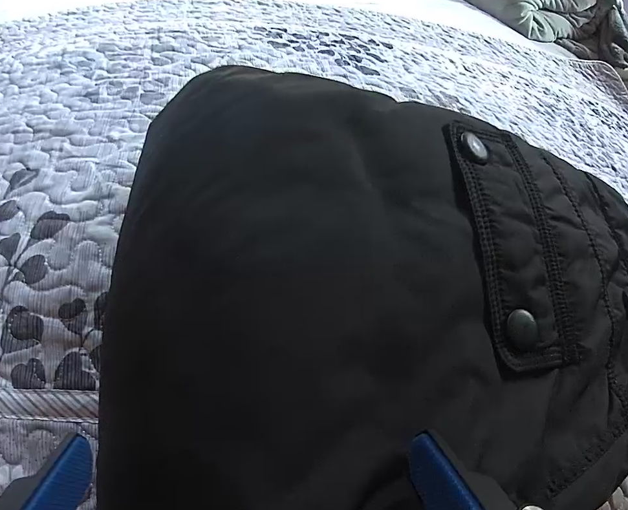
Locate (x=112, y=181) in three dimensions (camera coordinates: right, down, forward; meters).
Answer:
(-0.129, -0.053, 0.234)

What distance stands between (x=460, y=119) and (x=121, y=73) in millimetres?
317

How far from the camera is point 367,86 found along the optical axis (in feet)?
1.270

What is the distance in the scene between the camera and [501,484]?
11.4 cm

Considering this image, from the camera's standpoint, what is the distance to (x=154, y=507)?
0.093 m

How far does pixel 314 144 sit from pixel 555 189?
0.454ft

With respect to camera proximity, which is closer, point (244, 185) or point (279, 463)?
point (279, 463)

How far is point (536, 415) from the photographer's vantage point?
13.5cm

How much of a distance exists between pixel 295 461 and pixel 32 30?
64.2cm

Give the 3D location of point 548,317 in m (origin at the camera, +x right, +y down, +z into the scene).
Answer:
(0.107, 0.023, 0.156)

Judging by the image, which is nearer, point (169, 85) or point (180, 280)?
point (180, 280)

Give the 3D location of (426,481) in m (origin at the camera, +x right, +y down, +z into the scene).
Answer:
(0.033, 0.059, 0.092)

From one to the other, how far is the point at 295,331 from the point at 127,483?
0.075m

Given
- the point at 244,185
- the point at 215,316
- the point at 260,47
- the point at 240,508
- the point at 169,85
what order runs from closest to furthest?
the point at 240,508 → the point at 215,316 → the point at 244,185 → the point at 169,85 → the point at 260,47

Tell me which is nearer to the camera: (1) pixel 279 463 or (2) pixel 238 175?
(1) pixel 279 463

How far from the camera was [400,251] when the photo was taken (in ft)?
0.466

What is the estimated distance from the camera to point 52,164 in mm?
237

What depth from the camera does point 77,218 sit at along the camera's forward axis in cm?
21.1

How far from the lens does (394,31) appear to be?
559 mm

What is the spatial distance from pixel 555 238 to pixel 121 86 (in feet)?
1.168

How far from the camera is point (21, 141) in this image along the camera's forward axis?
24.8 centimetres

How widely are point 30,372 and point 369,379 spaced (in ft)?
0.544

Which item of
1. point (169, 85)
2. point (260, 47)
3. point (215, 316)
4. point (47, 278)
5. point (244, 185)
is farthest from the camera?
point (260, 47)
